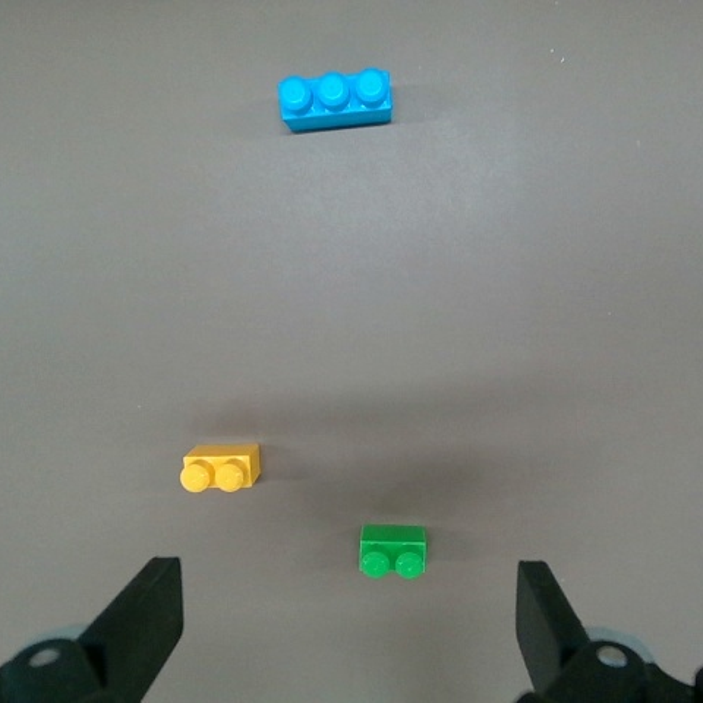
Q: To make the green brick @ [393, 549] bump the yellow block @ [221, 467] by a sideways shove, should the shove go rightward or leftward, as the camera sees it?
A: Leftward.
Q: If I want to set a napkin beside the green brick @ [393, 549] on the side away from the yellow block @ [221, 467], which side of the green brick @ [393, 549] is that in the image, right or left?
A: Right.
